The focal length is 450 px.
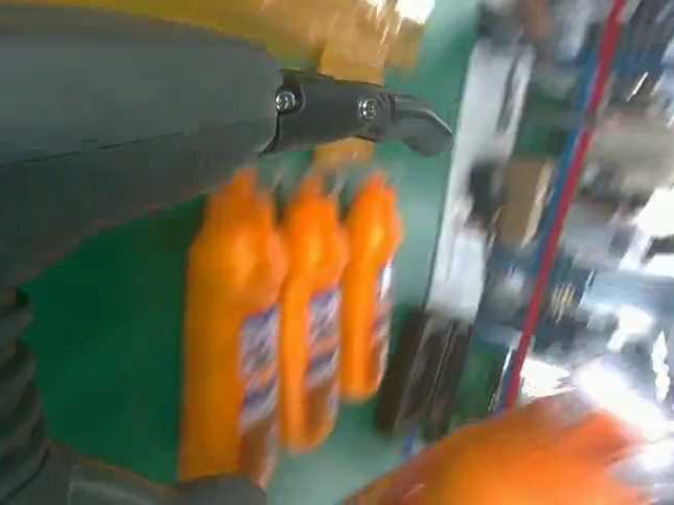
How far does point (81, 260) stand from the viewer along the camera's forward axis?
0.907 feet

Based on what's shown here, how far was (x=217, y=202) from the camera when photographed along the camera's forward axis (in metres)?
0.320

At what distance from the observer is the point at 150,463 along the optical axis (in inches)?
14.42

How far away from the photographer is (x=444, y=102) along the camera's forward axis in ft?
2.302

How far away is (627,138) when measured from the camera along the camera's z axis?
2772mm

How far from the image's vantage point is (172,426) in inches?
14.82
